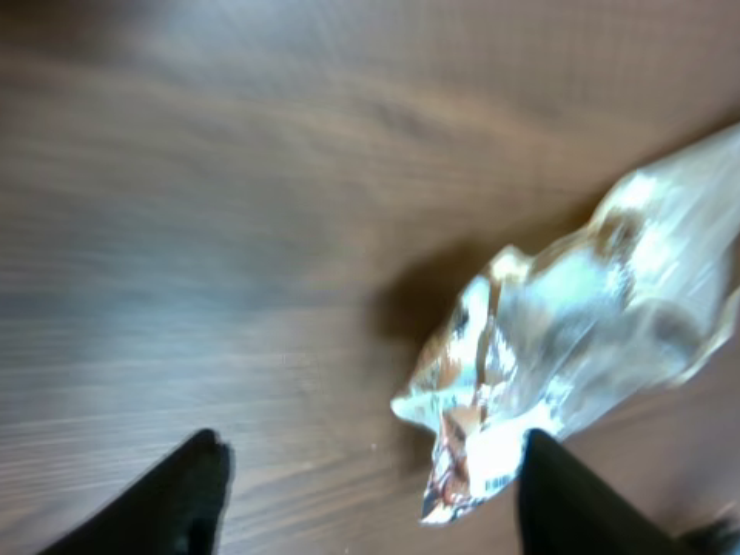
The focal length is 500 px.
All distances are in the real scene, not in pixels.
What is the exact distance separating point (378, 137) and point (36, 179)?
9.0 centimetres

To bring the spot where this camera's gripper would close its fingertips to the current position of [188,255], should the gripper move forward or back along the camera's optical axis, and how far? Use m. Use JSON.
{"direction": "forward", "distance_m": 0.049}

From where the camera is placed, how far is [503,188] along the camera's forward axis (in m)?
0.18

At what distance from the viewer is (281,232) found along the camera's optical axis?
0.496ft

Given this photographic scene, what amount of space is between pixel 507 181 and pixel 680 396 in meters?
0.23

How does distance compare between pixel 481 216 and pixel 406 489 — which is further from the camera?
pixel 406 489

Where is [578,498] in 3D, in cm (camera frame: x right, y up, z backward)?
(2.8, -3.0, -6.8)

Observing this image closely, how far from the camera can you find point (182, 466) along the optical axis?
7.5 centimetres

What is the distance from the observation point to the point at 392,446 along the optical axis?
229mm

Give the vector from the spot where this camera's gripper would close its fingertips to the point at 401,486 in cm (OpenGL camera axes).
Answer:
(1.7, -7.1, -15.5)

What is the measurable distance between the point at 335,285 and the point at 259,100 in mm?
65

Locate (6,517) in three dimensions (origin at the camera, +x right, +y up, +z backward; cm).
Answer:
(-12.3, -8.1, -16.7)

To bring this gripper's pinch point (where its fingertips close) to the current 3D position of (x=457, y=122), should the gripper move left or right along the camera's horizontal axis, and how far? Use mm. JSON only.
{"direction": "right", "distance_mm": 28}

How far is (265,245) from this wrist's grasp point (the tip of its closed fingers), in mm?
78

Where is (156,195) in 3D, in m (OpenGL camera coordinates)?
(-0.057, 0.022, -0.132)

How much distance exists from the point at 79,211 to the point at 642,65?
182 millimetres

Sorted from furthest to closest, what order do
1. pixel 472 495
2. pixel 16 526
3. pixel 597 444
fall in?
pixel 597 444, pixel 472 495, pixel 16 526

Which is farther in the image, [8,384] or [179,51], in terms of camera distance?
[8,384]

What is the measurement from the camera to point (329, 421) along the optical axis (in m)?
0.20

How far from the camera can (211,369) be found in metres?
0.17

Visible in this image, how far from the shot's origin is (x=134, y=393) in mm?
162

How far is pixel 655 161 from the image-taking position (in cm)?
19.8

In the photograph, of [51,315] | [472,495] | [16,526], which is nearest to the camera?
[51,315]

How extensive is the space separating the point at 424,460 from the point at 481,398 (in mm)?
77

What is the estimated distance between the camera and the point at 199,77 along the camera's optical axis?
12.2cm

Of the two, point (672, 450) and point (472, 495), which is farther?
point (672, 450)
